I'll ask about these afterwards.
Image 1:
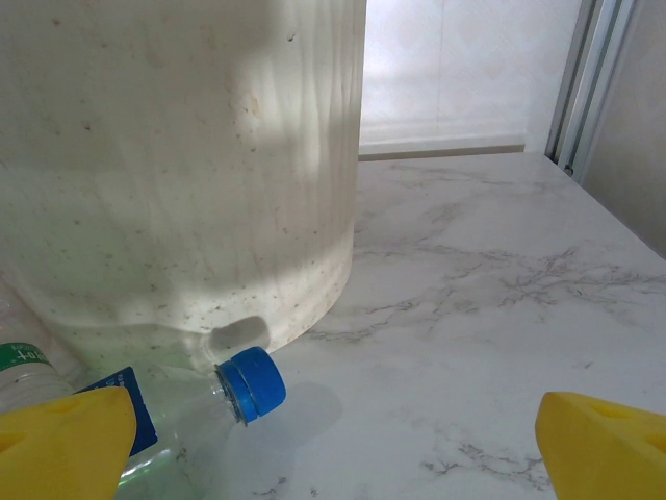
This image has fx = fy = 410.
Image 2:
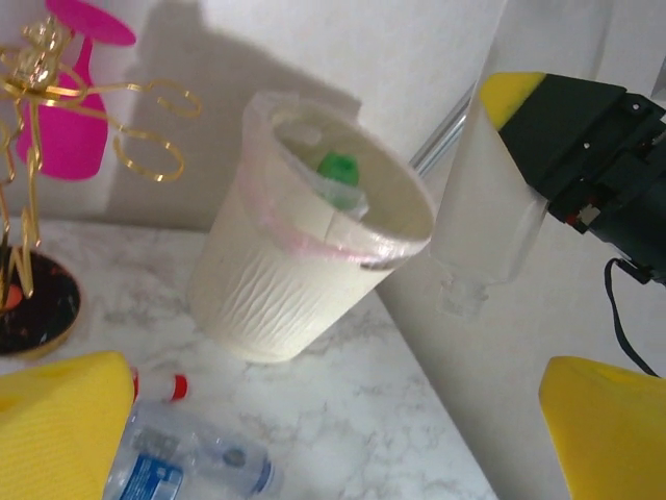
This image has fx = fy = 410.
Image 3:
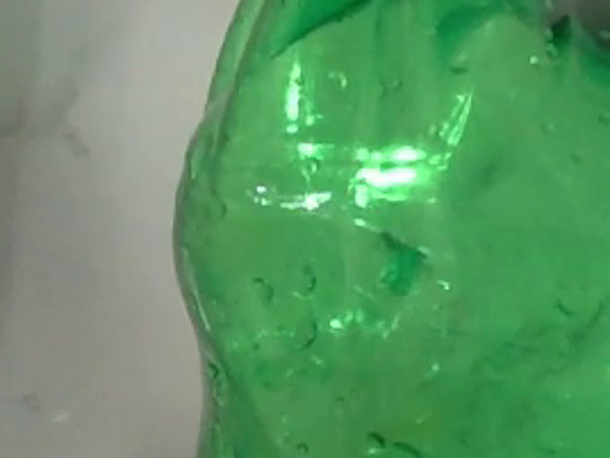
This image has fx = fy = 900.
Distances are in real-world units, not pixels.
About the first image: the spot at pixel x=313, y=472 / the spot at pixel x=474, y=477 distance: 0.071 meters
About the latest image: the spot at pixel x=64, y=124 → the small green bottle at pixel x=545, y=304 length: 0.105 meters
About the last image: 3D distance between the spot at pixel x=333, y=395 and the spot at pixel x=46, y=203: 0.098 meters
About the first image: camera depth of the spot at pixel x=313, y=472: 0.184 meters
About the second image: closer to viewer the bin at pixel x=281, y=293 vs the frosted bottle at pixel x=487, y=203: The frosted bottle
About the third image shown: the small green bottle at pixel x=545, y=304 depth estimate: 0.067 meters
